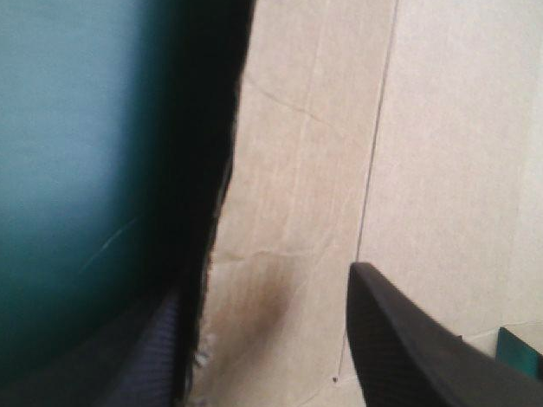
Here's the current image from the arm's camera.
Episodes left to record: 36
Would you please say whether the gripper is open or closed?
The gripper is open, with a gap between its two dark fingers.

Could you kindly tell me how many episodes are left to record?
There are 36 episodes left to record.

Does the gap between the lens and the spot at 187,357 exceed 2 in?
Yes.

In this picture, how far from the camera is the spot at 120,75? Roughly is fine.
Around 4 in.

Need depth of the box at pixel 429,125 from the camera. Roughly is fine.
Around 8 in.

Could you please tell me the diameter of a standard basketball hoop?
18 inches (about 46 cm).

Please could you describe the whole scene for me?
This is a close-up view of a creased piece of brown cardboard, with a dark teal surface to its left. Two dark, blurry gripper fingers reach in from the bottom of the picture. A small patch of green is also visible near the lower right corner.

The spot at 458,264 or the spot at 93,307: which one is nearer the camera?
The spot at 93,307.

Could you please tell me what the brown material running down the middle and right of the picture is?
Creased brown cardboard.

